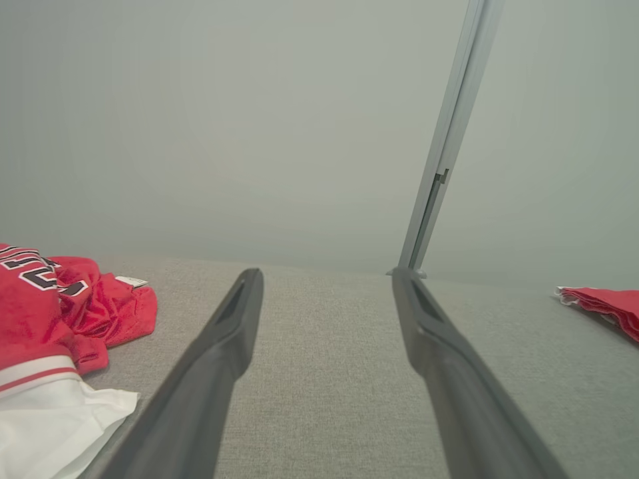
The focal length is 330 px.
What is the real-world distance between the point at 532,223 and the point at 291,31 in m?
0.709

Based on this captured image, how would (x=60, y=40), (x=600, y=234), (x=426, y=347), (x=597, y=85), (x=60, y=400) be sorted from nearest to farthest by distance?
1. (x=426, y=347)
2. (x=60, y=400)
3. (x=60, y=40)
4. (x=597, y=85)
5. (x=600, y=234)

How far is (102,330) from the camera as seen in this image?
291 mm

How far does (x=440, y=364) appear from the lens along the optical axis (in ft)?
0.227

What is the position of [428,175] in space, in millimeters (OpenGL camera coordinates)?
(248, 144, -741)

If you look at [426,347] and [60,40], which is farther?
[60,40]

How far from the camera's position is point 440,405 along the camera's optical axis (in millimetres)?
68

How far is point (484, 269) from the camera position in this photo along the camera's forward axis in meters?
0.851

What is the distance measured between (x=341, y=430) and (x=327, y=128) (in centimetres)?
58.1

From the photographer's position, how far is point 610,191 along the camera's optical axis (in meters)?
0.775

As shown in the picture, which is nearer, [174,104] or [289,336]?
[289,336]

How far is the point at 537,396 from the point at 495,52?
656 mm

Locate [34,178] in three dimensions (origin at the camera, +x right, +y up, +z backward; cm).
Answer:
(-58.5, 12.6, -68.3)

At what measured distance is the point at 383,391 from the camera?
27.4cm

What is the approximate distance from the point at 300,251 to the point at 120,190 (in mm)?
404

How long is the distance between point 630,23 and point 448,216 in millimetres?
540

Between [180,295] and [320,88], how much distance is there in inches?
18.88

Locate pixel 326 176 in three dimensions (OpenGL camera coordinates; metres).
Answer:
(0.016, 0.136, -0.721)

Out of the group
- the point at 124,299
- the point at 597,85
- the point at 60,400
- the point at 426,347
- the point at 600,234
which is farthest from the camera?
the point at 600,234

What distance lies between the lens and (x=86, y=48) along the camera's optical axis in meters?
0.600

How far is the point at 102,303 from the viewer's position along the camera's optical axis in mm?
306

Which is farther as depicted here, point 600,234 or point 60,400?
point 600,234

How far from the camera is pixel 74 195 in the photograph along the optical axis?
702mm
